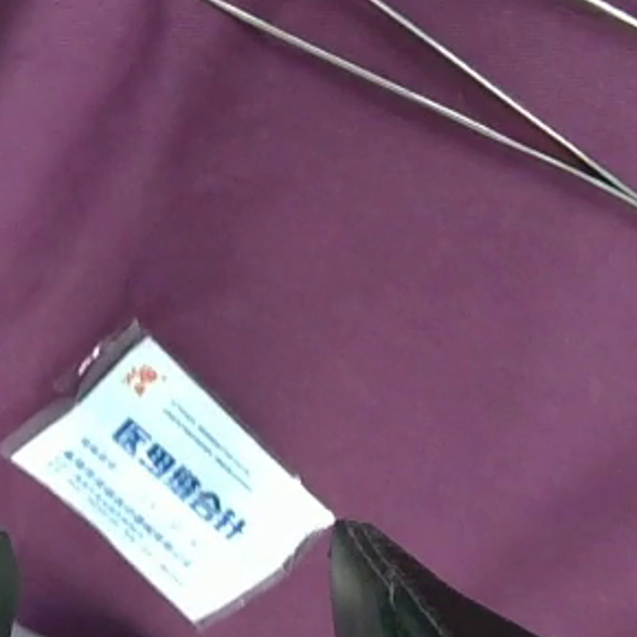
[INFO] the white packet at (143, 455) grip opening: 0.044m.
[INFO] length (the white packet at (143, 455)): 0.067m.
[INFO] the white packet at (143, 455) z distance from camera: 0.198m.
